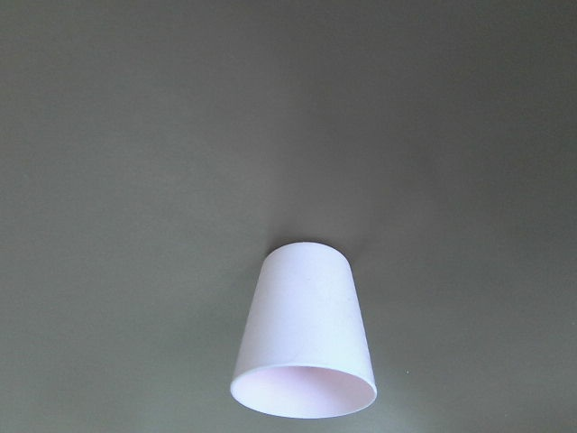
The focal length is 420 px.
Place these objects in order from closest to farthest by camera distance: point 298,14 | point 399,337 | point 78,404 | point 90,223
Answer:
point 298,14 → point 90,223 → point 399,337 → point 78,404

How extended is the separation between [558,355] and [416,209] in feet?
0.798

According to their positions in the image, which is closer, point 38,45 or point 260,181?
point 38,45

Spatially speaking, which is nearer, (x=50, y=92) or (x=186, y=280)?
(x=50, y=92)

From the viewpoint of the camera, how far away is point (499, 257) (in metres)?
0.251

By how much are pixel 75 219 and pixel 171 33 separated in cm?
13.7

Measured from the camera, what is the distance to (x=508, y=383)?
412mm

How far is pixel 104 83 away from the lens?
17.1cm

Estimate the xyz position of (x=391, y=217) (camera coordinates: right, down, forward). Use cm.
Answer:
(5.6, -0.1, 22.7)

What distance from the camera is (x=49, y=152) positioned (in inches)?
7.95

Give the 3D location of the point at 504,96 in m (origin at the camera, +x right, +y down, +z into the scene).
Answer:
(0.086, -0.049, 0.166)

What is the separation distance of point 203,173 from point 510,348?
11.74 inches

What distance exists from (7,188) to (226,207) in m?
0.117

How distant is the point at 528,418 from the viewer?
1.638 ft

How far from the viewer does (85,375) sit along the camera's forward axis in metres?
0.452

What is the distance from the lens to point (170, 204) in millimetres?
227

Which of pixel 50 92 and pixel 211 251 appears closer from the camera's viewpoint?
pixel 50 92

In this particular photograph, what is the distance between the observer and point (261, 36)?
6.02 inches

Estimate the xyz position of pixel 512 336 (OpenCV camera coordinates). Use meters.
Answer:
(0.177, 0.093, 0.332)

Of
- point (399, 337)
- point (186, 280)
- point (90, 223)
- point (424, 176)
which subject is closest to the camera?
point (424, 176)

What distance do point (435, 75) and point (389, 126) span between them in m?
0.028

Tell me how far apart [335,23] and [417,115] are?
0.054m

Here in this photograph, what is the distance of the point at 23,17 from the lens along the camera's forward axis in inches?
5.97
